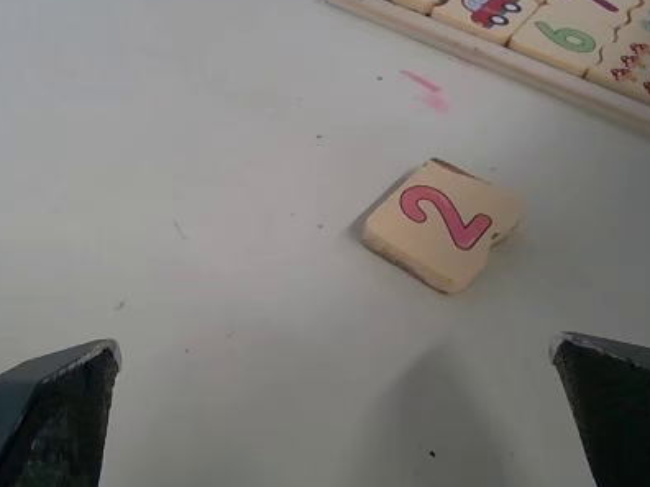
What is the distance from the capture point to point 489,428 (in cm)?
12.0

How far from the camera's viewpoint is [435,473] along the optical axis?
0.112 meters

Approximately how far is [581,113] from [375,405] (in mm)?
126

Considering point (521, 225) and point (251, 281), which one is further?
point (521, 225)

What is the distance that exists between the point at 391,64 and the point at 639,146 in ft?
0.249

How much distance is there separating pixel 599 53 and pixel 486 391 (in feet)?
0.471

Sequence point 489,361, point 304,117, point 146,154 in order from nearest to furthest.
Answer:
1. point 489,361
2. point 146,154
3. point 304,117

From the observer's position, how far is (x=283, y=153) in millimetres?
167

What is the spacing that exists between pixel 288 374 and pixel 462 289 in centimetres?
4.5

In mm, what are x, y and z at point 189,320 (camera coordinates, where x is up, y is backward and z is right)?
(-15, -126, -27)

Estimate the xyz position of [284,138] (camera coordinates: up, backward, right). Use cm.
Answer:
(2.7, -17.2, -1.1)

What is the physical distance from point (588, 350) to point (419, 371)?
3.9 centimetres

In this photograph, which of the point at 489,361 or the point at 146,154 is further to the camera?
the point at 146,154

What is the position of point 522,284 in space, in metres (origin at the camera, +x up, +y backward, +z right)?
(-0.009, -0.148, 0.044)

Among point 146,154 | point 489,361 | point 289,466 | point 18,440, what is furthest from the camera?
point 146,154

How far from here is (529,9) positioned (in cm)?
23.4

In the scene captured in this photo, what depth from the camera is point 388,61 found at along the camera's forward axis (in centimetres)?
20.7

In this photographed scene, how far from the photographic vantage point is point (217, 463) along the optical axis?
106 millimetres

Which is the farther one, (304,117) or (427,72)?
(427,72)

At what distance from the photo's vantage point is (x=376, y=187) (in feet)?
0.536

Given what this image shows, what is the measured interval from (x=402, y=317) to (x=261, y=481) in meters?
0.047

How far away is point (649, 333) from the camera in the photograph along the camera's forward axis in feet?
0.471

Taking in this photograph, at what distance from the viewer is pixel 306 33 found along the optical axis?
0.211m
